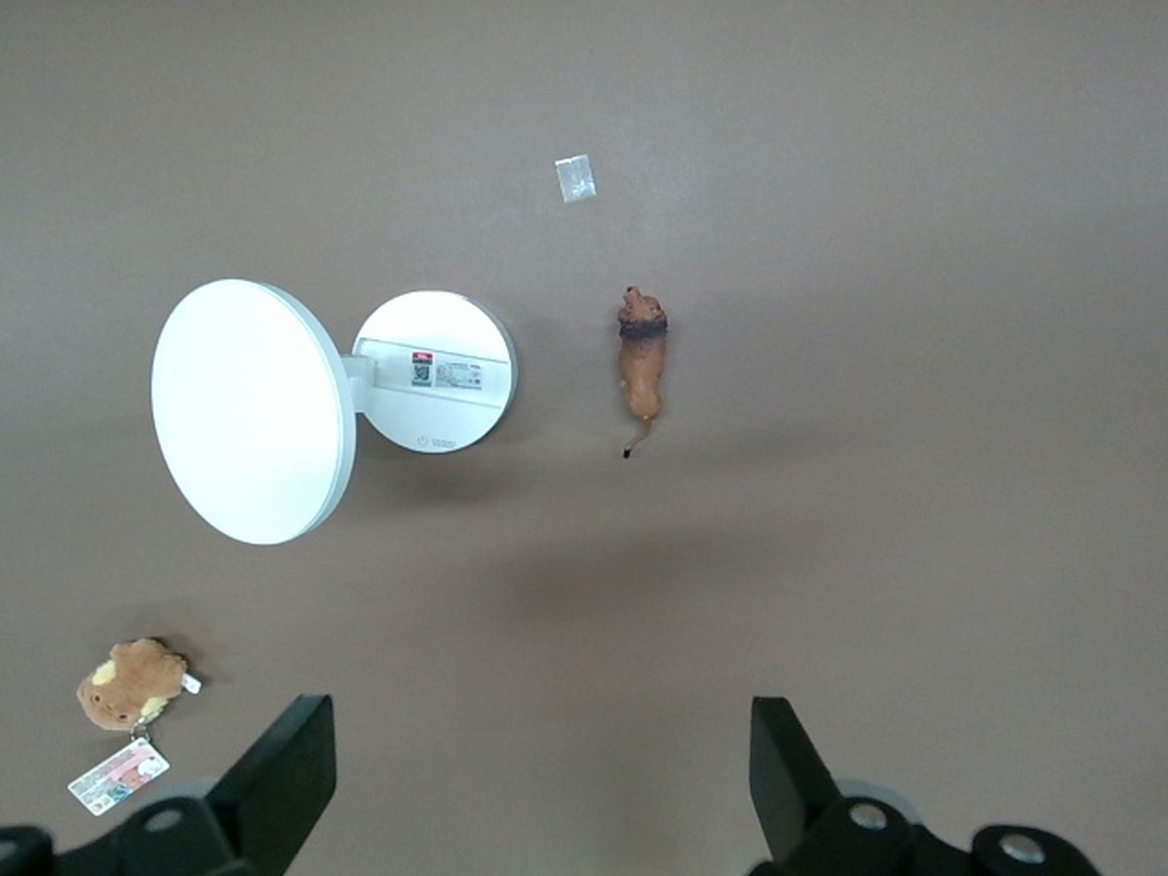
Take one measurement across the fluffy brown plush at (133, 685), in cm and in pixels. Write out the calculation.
Actual size ≈ 5.7 cm
Opposite edges: (108, 662), (160, 711)
Size in pixels = sqrt((160 - 108)^2 + (711 - 662)^2) = 71 px
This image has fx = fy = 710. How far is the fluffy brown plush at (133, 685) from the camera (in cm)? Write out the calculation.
Distance = focal length * actual size / size in pixels = 710 * 5.7 / 71 = 57.0 cm
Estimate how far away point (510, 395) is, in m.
0.525
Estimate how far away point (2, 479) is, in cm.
56.6
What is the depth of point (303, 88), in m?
0.507
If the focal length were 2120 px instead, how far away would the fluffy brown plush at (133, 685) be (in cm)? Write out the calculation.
Distance = focal length * actual size / size in pixels = 2120 * 5.7 / 71 = 170.2 cm
